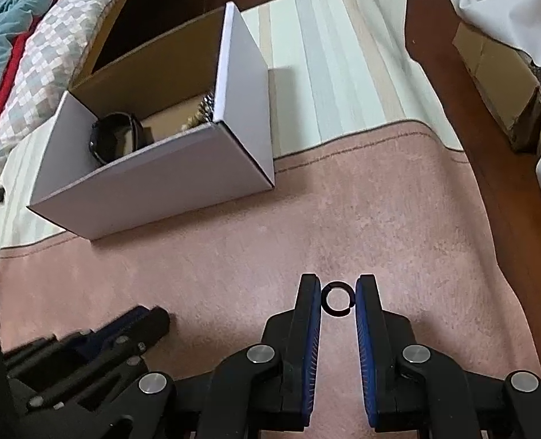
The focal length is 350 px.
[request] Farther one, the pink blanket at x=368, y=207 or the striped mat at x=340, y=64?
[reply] the striped mat
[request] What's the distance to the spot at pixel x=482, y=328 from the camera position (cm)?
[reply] 14.4 cm
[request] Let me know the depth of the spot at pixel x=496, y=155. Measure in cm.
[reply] 58.9 cm
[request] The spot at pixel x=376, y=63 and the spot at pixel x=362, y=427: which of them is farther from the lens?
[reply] the spot at pixel x=376, y=63
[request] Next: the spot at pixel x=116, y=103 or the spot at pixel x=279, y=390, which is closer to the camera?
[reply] the spot at pixel x=279, y=390
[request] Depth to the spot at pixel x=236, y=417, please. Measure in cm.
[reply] 6.0 cm
